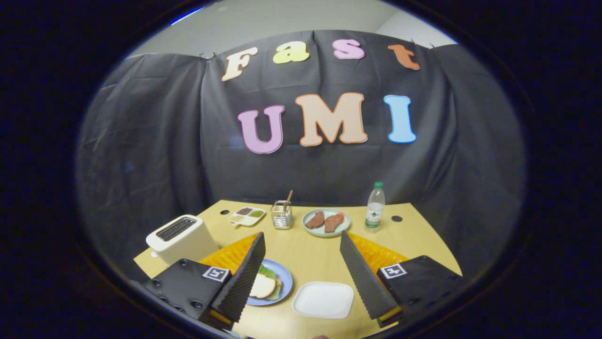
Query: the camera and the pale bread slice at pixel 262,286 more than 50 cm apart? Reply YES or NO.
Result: NO
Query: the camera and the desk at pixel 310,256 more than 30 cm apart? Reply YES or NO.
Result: YES
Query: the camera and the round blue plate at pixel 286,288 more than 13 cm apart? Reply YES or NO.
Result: YES
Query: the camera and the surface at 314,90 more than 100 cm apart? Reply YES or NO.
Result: NO
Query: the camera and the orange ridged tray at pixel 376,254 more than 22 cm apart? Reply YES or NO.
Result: NO
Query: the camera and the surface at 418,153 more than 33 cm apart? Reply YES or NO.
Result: YES
